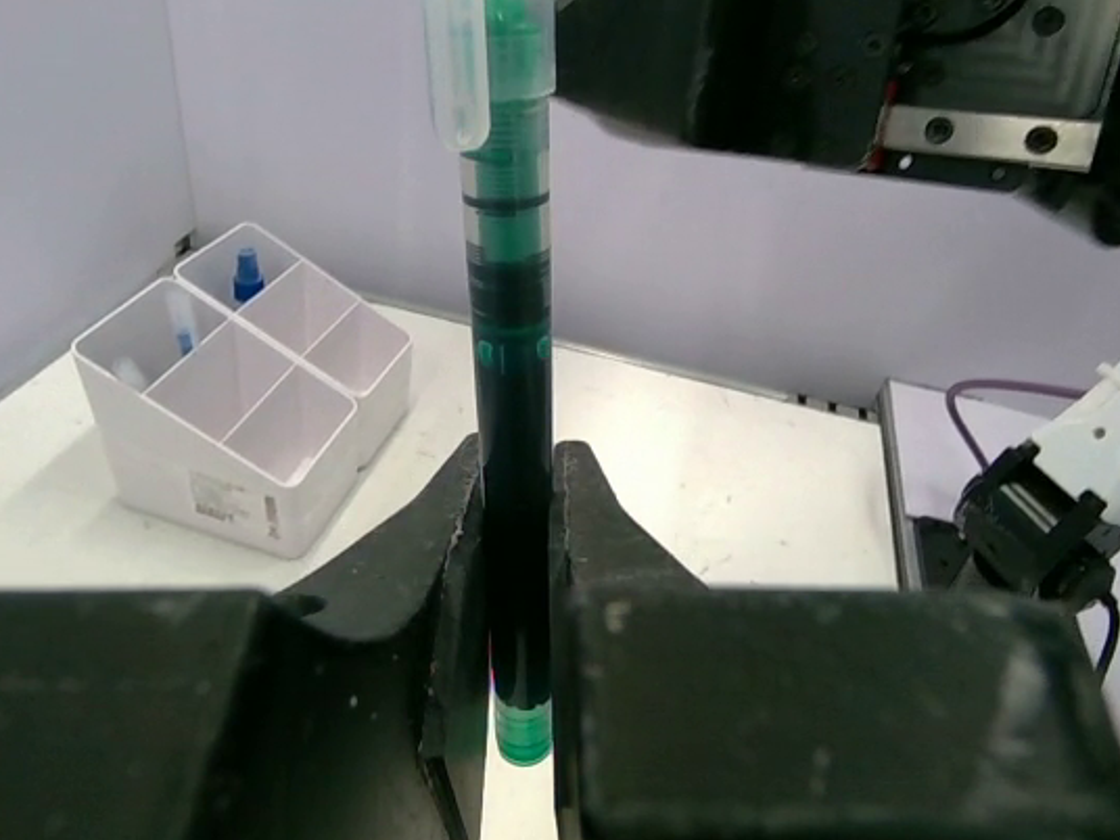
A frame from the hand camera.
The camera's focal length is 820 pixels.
Input: Does the white container @ [237, 439] measure wider than 3 inches across?
Output: Yes
